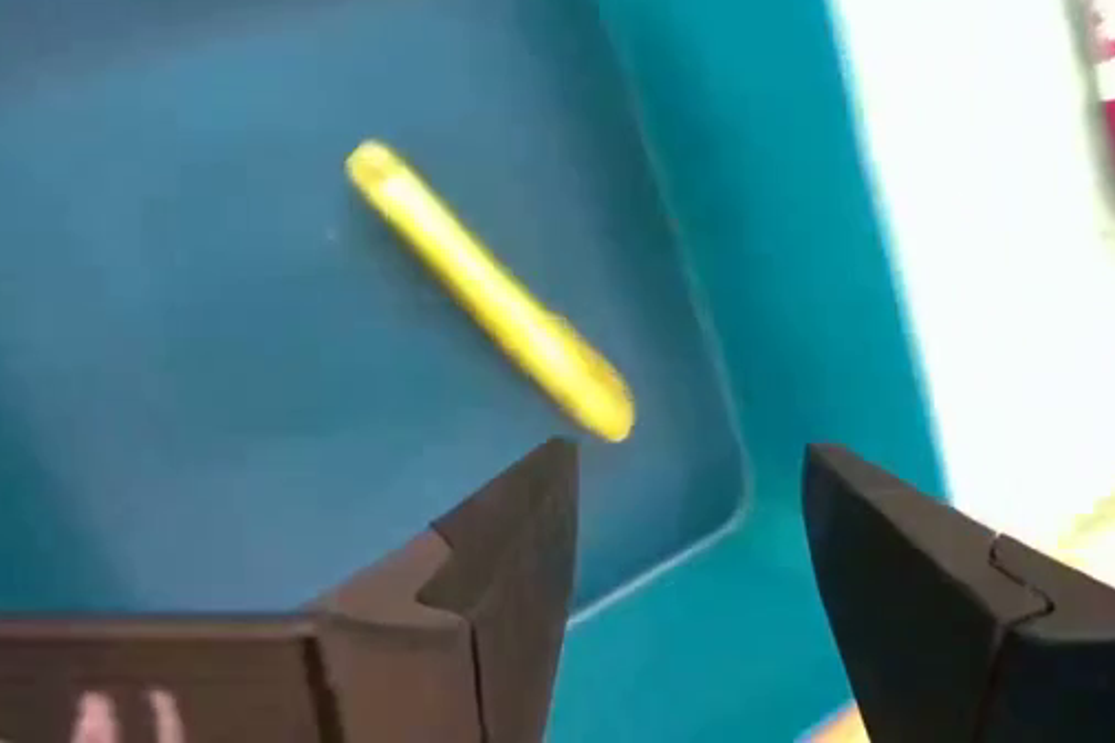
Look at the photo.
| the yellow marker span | 0.09 metres |
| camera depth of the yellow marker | 0.16 metres |
